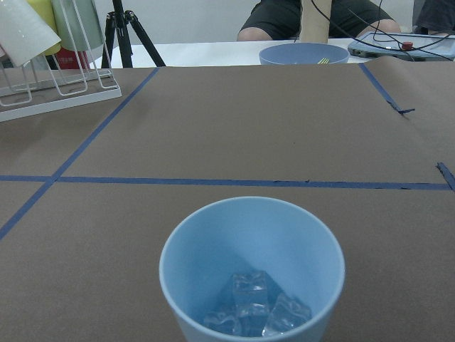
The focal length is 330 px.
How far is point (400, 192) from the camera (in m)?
0.303
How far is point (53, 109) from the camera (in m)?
0.515
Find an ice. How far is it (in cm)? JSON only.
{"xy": [289, 313], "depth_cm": 17.2}
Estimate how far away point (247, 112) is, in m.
0.470
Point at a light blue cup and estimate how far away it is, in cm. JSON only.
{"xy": [239, 234], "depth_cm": 18.4}
